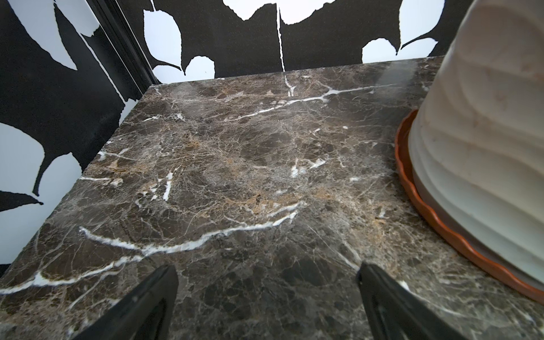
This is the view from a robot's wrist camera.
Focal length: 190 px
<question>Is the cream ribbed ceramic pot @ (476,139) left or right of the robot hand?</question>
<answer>right</answer>
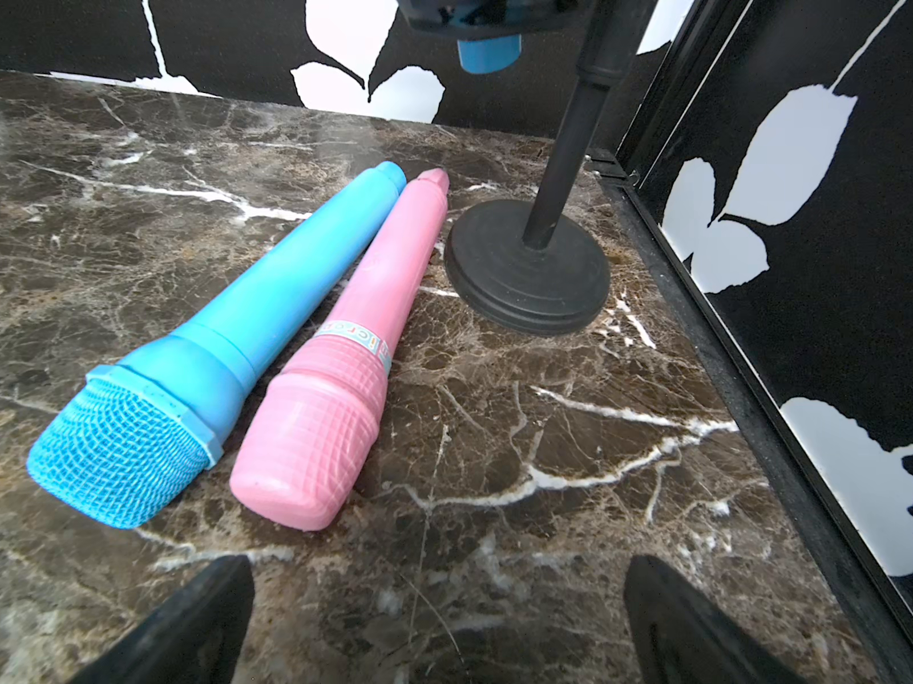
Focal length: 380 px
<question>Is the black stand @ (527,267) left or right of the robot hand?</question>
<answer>right</answer>
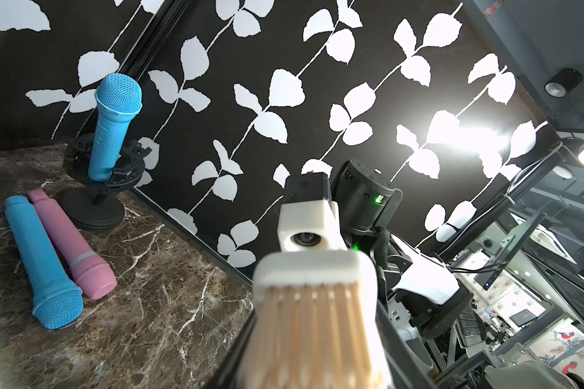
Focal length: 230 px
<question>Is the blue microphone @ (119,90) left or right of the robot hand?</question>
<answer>left</answer>
